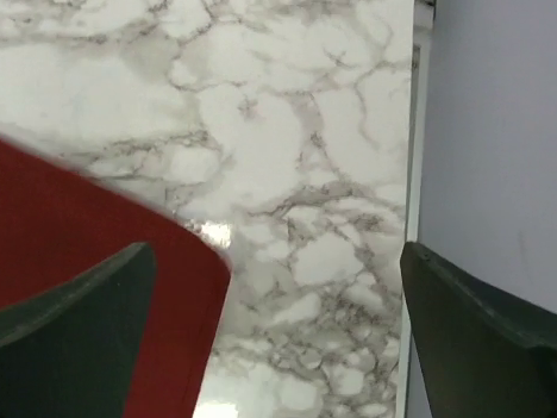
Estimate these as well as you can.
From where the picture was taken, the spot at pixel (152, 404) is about 12.7 inches away.
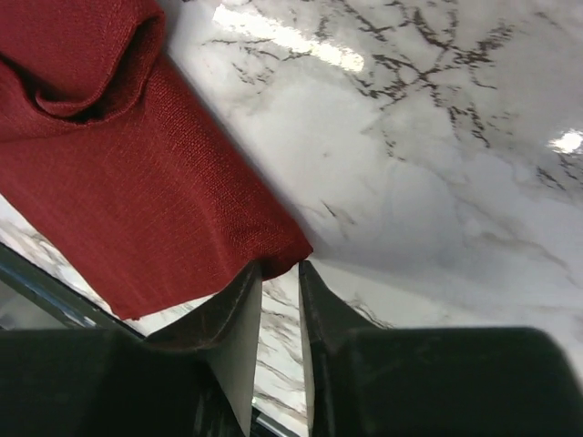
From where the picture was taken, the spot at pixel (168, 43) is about 4.9 inches away.
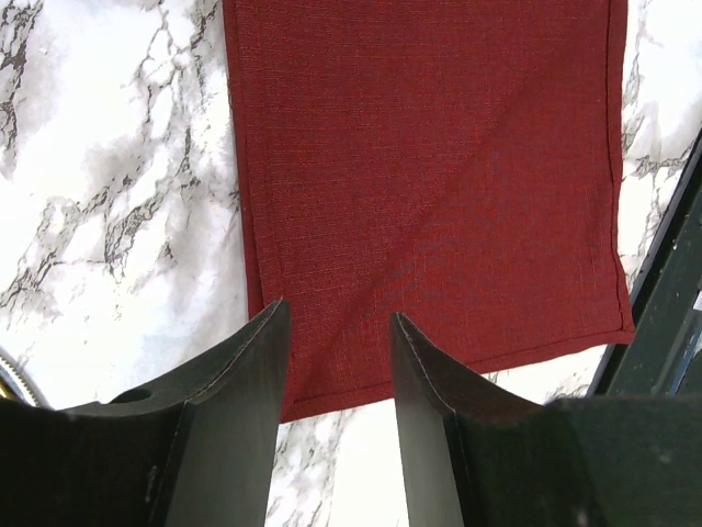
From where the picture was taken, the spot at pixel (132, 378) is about 8.0 inches away.
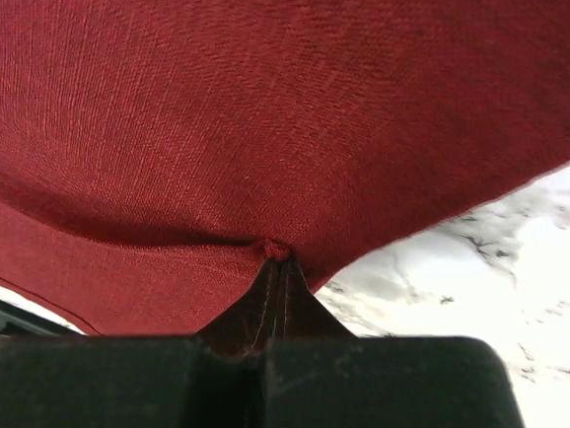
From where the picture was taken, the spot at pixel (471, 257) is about 4.9 inches away.
